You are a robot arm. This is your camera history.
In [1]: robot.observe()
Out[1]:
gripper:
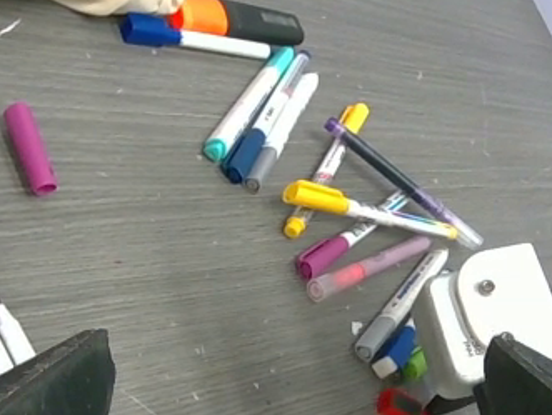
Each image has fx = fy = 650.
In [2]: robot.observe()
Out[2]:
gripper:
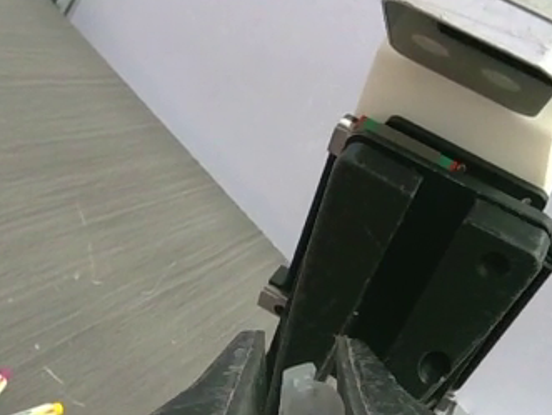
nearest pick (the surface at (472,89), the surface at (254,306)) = the surface at (472,89)
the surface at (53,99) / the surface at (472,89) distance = 0.623 metres
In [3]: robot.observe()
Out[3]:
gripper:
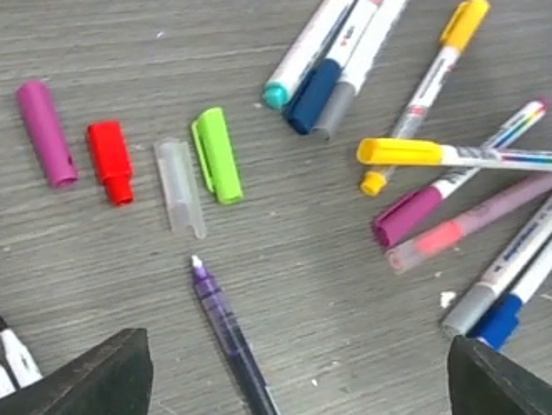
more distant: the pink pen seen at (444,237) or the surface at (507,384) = the pink pen seen at (444,237)
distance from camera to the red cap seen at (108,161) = 0.271 metres
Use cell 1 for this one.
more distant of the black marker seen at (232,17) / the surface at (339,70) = the surface at (339,70)
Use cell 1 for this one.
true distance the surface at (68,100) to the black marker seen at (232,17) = 0.132 metres
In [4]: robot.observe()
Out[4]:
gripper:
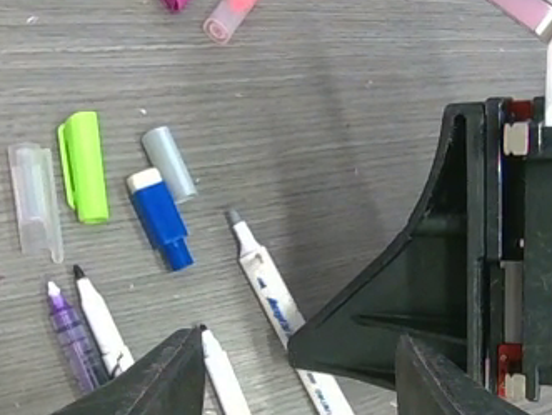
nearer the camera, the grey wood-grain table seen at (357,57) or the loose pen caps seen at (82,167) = the loose pen caps
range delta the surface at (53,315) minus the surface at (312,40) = -0.090 metres
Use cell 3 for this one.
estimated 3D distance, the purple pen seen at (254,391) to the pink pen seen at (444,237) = 0.121 metres
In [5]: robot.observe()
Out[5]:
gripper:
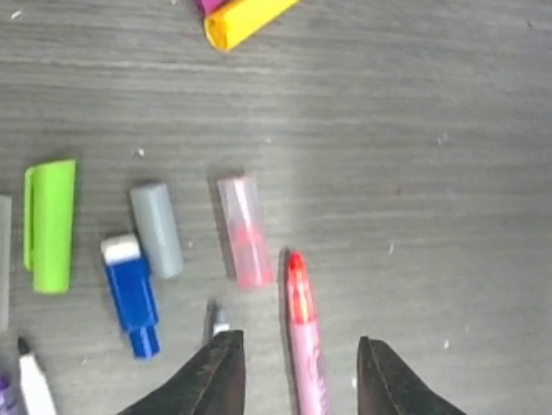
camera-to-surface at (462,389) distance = 0.277 metres
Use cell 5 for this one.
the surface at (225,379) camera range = 0.114 metres
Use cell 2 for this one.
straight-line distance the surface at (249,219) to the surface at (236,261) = 0.094 metres
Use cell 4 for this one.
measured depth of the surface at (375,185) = 0.318 metres
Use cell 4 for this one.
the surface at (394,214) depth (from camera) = 0.318 metres
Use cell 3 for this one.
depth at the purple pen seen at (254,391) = 0.265 metres
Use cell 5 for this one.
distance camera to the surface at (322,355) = 0.251 metres
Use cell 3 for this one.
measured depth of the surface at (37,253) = 0.261 metres
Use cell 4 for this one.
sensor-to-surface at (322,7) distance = 0.332 metres
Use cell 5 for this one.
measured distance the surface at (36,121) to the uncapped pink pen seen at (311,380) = 0.131 metres
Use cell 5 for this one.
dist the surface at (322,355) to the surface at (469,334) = 0.069 metres
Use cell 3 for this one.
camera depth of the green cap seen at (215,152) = 0.290 metres
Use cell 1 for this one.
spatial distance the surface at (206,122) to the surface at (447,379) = 0.222 metres
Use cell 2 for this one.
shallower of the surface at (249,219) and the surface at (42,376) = the surface at (42,376)
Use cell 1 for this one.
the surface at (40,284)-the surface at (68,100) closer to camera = the surface at (40,284)
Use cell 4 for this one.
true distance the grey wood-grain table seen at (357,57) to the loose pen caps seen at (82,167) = 0.153 metres
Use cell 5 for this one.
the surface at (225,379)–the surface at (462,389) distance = 0.192 metres
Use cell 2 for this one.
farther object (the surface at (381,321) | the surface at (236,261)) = the surface at (236,261)
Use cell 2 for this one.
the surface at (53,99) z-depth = 0.709 metres
